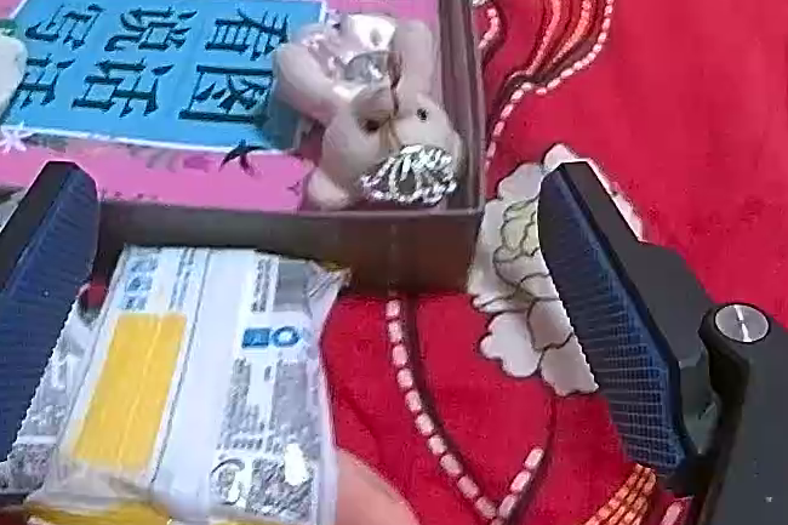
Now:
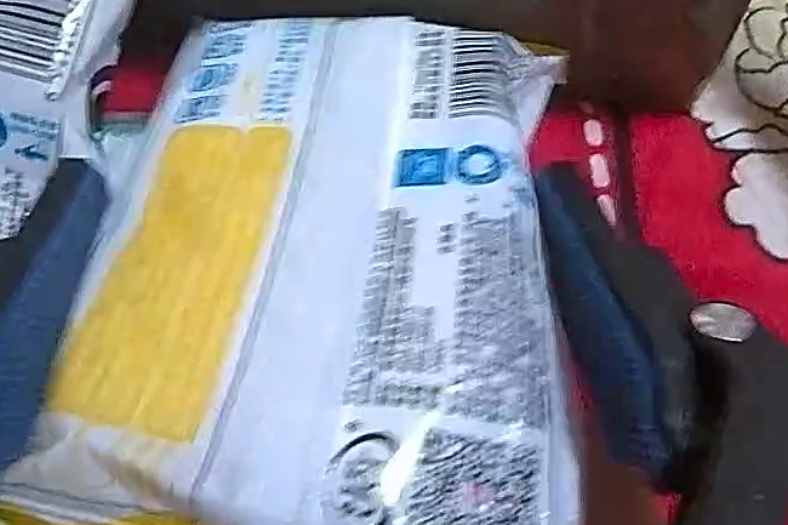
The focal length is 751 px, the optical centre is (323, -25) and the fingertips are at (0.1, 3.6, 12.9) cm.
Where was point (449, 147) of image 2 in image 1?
[270, 327]
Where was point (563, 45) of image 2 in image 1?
[350, 264]
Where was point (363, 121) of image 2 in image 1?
[224, 313]
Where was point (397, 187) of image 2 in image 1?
[242, 348]
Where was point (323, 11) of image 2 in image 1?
[205, 244]
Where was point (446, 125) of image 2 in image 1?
[270, 315]
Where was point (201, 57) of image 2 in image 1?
[131, 270]
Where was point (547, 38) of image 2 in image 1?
[342, 260]
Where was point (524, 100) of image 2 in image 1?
[318, 300]
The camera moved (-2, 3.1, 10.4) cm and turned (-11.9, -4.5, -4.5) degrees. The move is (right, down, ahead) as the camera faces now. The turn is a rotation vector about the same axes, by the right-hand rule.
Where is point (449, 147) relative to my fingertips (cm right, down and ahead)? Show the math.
In image 1: (270, 327)
Lens distortion: too large to triangulate
Depth ≈ 11.1 cm
Right of the camera = (x - centre x) × depth / focal length = (449 - 323) × 11.1 / 751 = 1.9 cm
Down from the camera = (y - centre y) × depth / focal length = (147 - (-25)) × 11.1 / 751 = 2.5 cm
From the fingertips = (right, down, depth) - fingertips = (1.9, 2.5, 11.1) - (0.1, 3.6, 12.9) = (1.8, -1.1, -1.8) cm
Is that point where the fingertips would close? maybe
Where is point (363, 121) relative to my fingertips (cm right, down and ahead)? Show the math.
In image 1: (224, 313)
Lens distortion: too large to triangulate
Depth ≈ 11.6 cm
Right of the camera = (x - centre x) × depth / focal length = (363 - 323) × 11.6 / 751 = 0.6 cm
Down from the camera = (y - centre y) × depth / focal length = (121 - (-25)) × 11.6 / 751 = 2.3 cm
From the fingertips = (right, down, depth) - fingertips = (0.6, 2.3, 11.6) - (0.1, 3.6, 12.9) = (0.5, -1.3, -1.3) cm
Is that point where the fingertips would close? maybe
